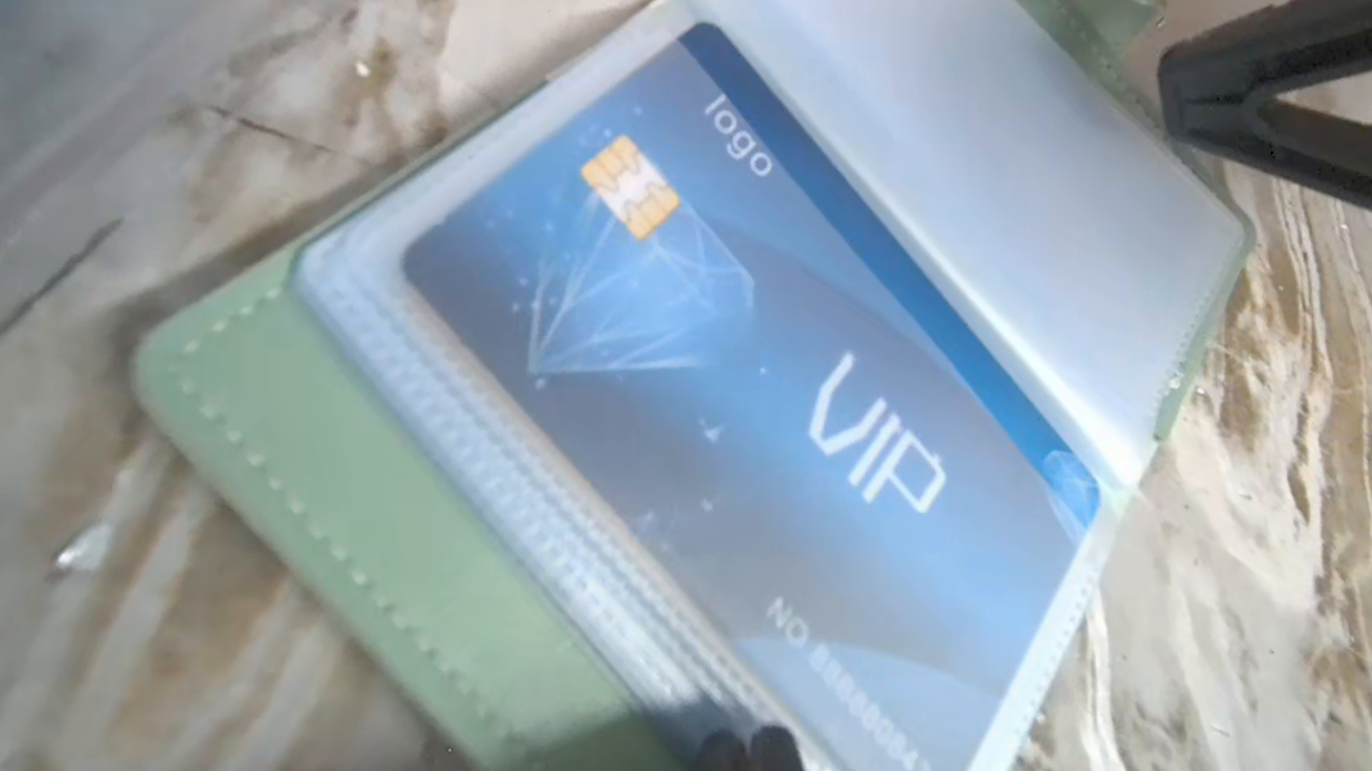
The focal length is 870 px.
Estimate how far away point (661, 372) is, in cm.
10.1
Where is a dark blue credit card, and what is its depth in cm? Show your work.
Position in the image: (671, 280)
Edges: (550, 138), (1013, 678)
Apparent size = sqrt((1013 - 550)**2 + (678 - 138)**2) = 711 px
Actual size ~ 8.5 cm
Depth = focal length * actual size / apparent size = 870 * 8.5 / 711 = 10.4 cm
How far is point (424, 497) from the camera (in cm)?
9.0
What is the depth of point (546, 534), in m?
0.09
